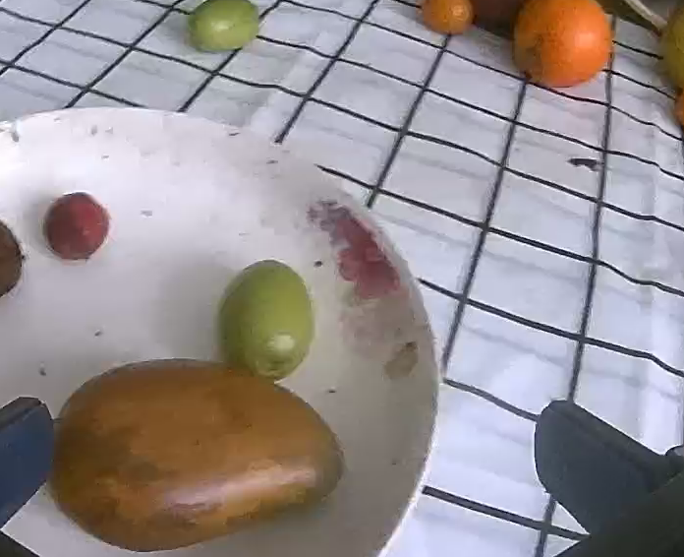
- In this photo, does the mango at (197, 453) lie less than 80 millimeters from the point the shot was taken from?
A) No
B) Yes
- A) No
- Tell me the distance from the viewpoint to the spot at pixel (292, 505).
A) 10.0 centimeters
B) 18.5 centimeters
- B) 18.5 centimeters
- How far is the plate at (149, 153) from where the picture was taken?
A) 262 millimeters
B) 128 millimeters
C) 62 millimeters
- A) 262 millimeters
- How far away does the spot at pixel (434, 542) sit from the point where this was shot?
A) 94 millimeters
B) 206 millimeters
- B) 206 millimeters
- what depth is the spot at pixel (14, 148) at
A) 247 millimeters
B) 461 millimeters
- A) 247 millimeters
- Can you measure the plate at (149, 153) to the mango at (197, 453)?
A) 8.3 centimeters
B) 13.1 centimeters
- B) 13.1 centimeters
